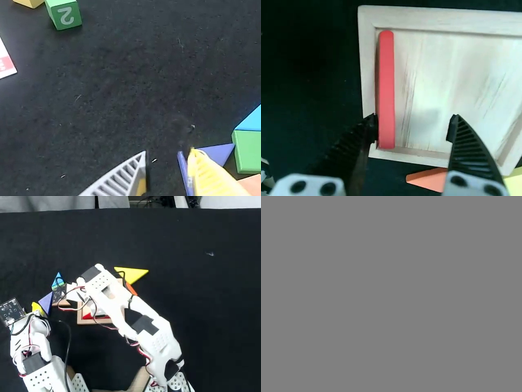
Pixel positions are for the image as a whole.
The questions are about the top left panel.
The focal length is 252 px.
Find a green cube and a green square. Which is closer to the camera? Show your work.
Green cube: pixel (63, 8), depth ≈ 25.2 cm
Green square: pixel (259, 152), depth ≈ 19.3 cm
Compare the depths: 19.3 < 25.2
Closer to the camera: green square
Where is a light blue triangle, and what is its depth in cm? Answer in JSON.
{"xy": [257, 120], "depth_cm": 20.9}
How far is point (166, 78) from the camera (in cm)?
23.8
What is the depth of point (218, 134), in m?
0.209
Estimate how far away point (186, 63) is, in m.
0.251
